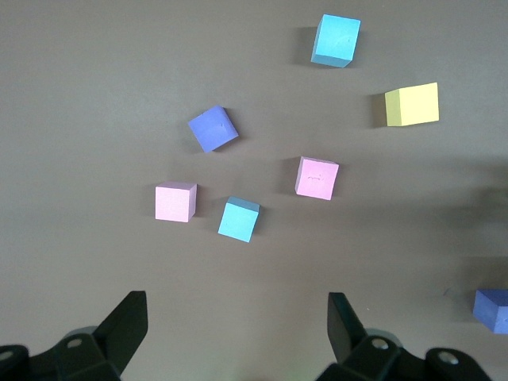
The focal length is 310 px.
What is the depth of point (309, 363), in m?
0.675
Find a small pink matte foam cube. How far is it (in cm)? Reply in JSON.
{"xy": [175, 198], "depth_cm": 54.5}
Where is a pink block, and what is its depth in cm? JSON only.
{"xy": [316, 174], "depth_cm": 52.9}
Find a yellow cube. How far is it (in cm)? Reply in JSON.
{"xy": [413, 105], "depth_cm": 49.7}
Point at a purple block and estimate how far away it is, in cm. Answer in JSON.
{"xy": [212, 127], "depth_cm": 52.0}
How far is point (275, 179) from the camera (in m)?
0.594
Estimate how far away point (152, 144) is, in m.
0.589
